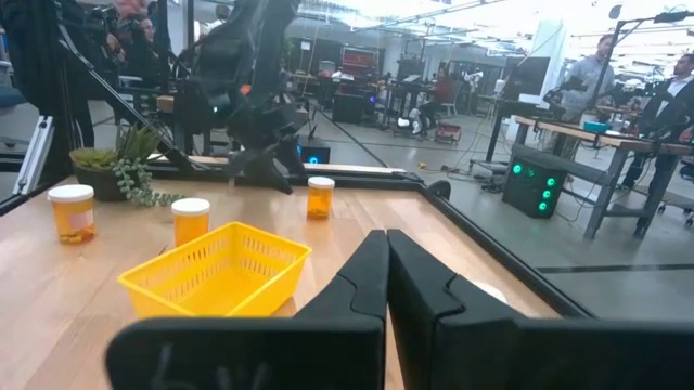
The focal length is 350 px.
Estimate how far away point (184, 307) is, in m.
0.351
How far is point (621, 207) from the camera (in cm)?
336.6
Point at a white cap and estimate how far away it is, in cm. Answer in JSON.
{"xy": [73, 193], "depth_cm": 42.6}
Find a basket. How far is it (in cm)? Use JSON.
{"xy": [228, 275], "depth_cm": 40.9}
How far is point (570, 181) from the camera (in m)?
3.676
